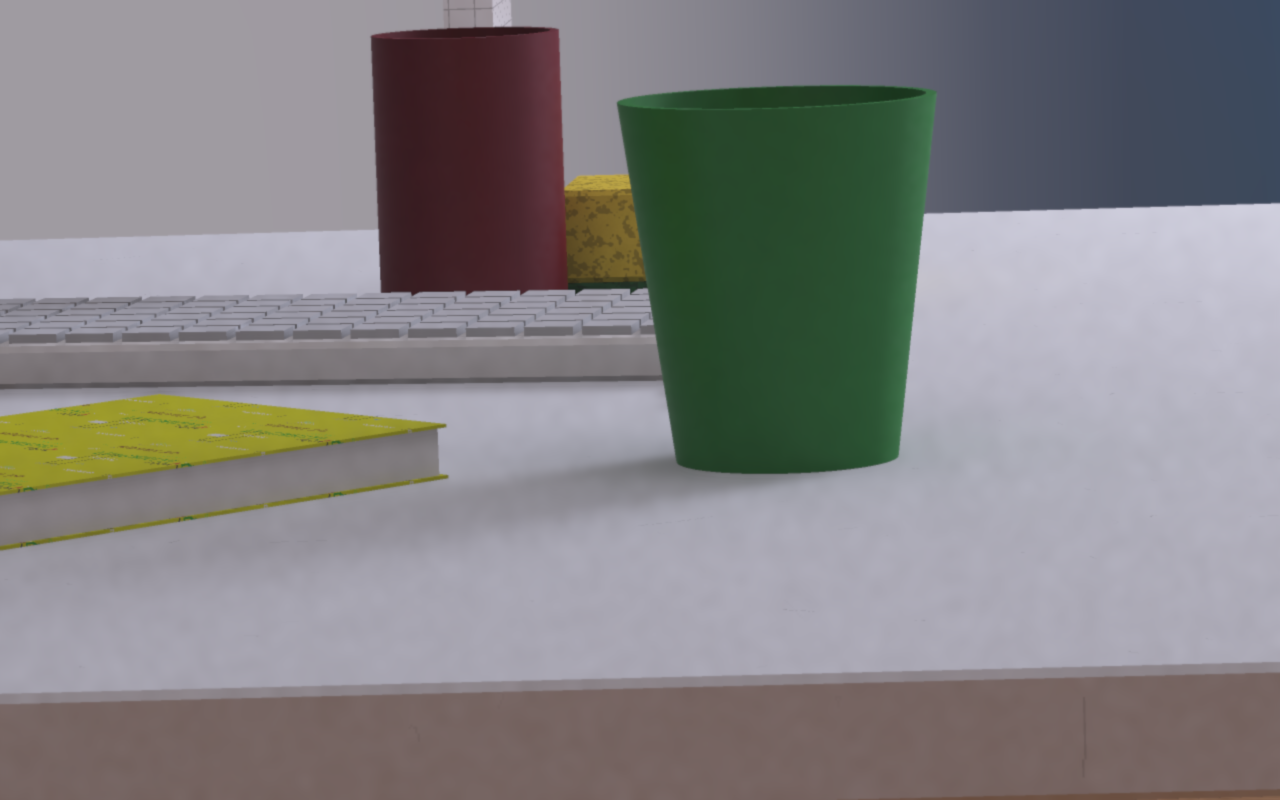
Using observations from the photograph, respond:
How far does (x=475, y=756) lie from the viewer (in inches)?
47.50

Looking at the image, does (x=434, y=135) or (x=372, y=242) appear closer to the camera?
(x=434, y=135)

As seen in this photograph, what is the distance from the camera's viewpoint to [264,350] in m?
1.76

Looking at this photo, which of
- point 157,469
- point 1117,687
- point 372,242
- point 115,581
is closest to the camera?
point 1117,687

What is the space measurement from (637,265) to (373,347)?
0.825ft

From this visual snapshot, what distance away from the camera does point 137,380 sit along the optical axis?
5.800ft

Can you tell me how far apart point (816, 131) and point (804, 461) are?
0.09 m

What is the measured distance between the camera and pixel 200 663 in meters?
1.24

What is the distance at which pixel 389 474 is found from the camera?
1.52m

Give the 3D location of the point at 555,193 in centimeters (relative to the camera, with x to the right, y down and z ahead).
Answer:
(-3.0, -7.4, 195.0)

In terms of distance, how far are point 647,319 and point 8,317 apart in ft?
0.73

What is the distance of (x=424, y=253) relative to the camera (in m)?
1.94

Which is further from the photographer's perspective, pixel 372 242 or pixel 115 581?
pixel 372 242

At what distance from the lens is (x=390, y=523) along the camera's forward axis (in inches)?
57.09

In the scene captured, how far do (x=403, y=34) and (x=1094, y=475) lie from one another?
0.55 metres

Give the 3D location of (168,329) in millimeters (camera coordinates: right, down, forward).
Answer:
(-154, -23, 1782)

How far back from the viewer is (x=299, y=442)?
1.50 meters
